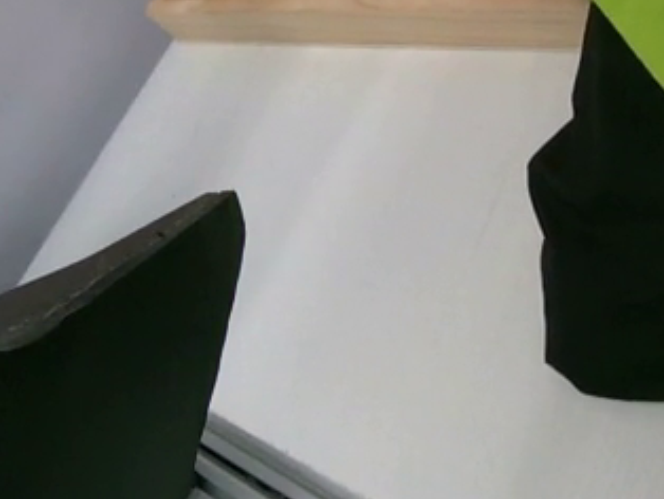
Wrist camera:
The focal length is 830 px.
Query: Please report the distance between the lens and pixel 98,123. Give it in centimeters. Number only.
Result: 95.1
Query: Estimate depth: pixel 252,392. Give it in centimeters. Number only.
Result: 62.2
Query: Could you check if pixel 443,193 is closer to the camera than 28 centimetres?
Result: No
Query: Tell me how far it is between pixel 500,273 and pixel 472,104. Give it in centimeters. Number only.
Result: 14.7
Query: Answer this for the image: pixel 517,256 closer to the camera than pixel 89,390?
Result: No
